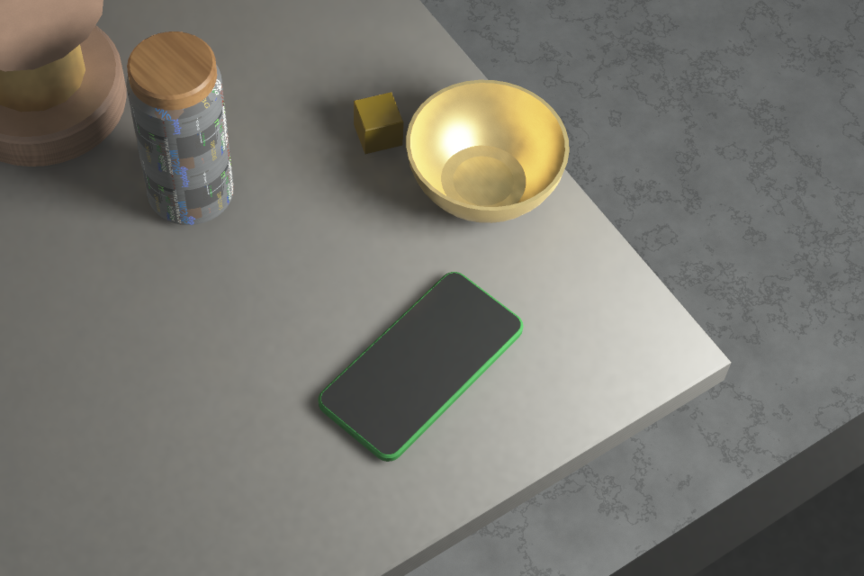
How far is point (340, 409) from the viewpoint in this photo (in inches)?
42.74

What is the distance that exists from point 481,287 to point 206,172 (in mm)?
213

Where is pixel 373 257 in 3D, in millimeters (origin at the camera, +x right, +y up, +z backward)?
(-42, 22, -1162)

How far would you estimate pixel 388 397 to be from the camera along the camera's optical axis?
3.583ft

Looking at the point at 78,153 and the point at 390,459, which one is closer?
the point at 390,459

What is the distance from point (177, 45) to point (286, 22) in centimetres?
22.4

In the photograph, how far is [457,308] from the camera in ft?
3.715

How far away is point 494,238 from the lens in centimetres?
117.5

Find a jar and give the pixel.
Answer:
(180, 127)

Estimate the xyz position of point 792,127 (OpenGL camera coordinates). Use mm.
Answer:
(514, 229, -2268)

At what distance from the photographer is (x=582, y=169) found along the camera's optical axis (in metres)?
2.214

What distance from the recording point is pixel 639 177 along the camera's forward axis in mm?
2210

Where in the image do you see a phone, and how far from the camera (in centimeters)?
(420, 365), 110.6 centimeters

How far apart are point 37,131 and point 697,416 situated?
42.95 inches

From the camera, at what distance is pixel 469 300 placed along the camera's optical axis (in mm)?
1136

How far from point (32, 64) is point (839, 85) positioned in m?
1.492

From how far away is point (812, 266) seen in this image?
7.032ft
